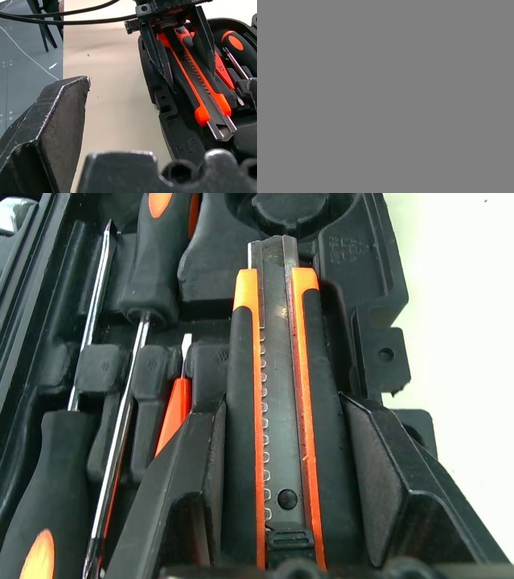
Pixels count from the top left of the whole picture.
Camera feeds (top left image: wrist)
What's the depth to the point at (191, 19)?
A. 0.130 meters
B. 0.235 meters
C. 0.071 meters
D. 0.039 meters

B

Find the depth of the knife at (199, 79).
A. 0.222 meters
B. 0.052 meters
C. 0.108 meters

A

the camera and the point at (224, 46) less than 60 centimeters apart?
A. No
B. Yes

B

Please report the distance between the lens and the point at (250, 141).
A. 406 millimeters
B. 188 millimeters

B

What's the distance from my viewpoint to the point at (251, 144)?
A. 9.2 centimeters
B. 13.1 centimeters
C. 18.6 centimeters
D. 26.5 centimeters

C

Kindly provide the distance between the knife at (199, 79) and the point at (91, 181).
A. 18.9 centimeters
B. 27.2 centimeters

A

